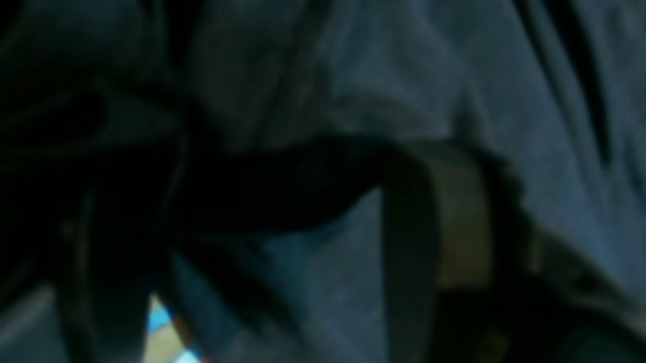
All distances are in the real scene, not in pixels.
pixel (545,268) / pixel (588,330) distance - 1.0 cm
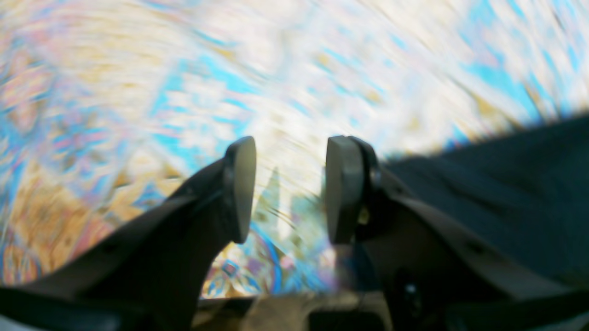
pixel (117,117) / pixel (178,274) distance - 20.7 cm
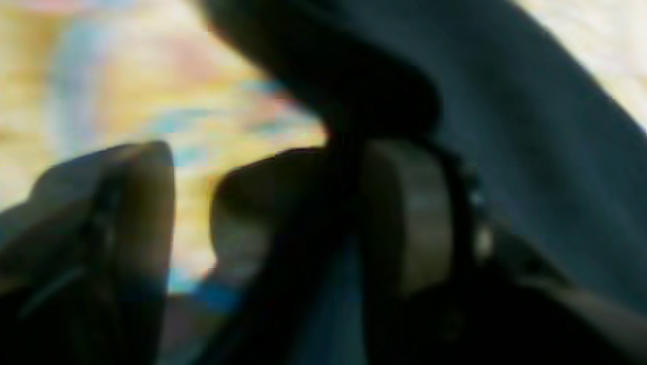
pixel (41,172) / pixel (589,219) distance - 13.5 cm
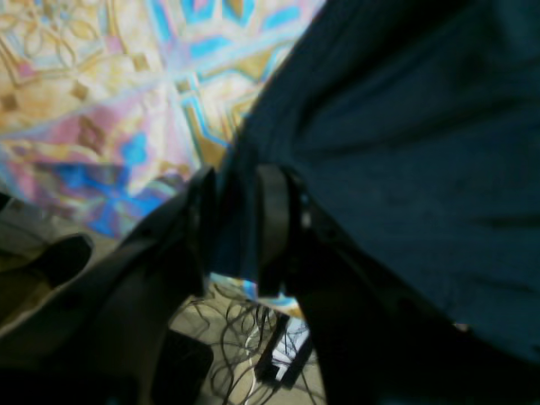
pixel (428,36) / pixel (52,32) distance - 18.6 cm
